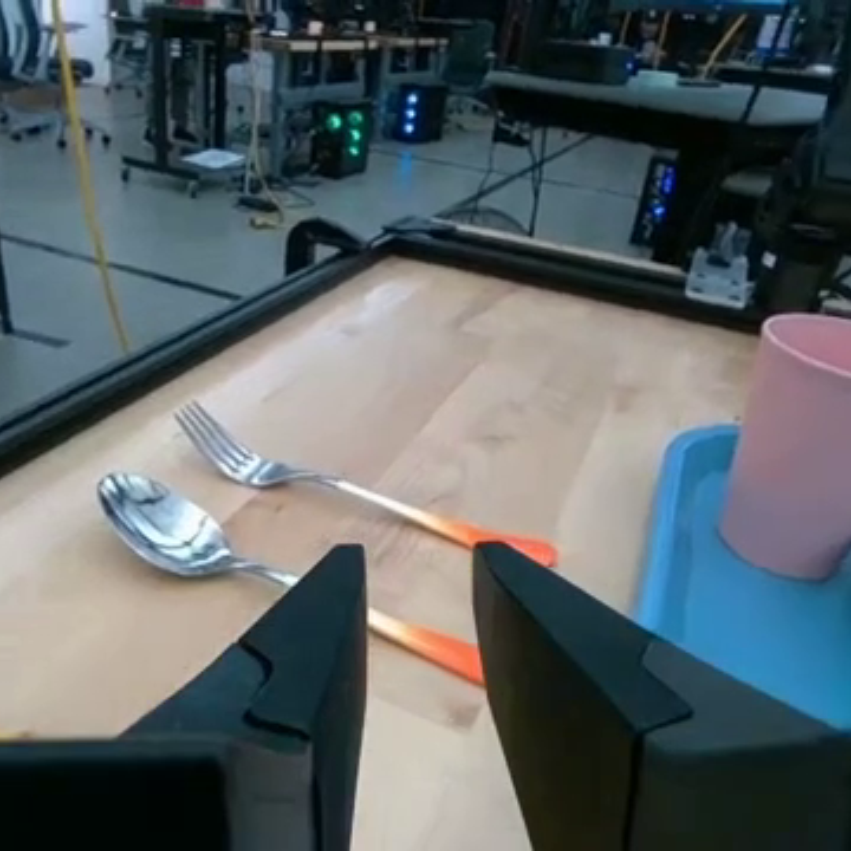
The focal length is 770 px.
A gripper heading camera-left to come level with the fork at (237, 462) halts here. Which error is this, stopped short or overshot? -> Stopped short
Were the fork at (237, 462) exchanged with an item placed at the very middle of the picture, in which direction, right or left, would the fork at (237, 462) be carried? -> Right
